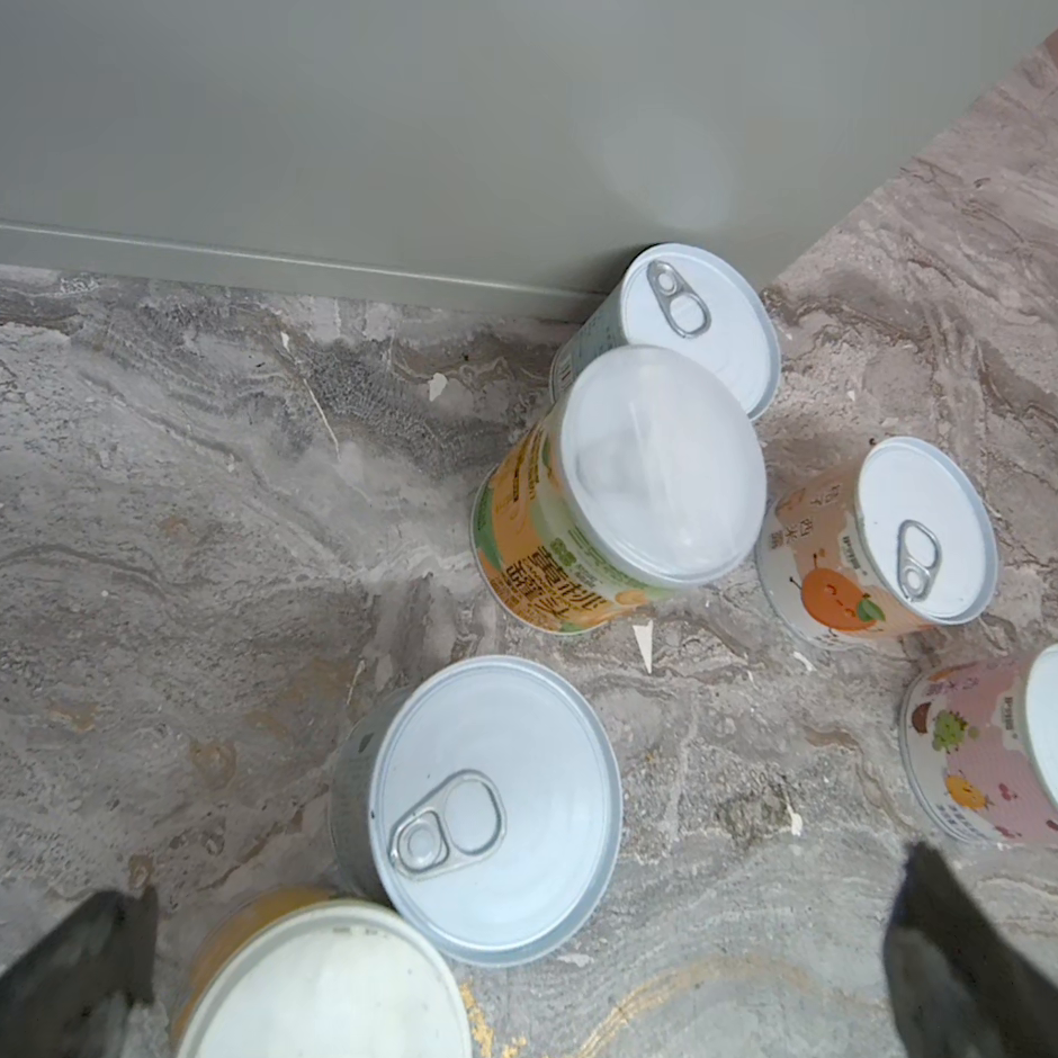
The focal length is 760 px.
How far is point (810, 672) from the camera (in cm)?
34.2
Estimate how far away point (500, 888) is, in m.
0.20
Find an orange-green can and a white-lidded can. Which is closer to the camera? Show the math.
Orange-green can: pixel (616, 513), depth ≈ 22.3 cm
White-lidded can: pixel (683, 303), depth ≈ 30.0 cm
Depths: 22.3 < 30.0
Answer: orange-green can
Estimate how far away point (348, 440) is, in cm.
29.3
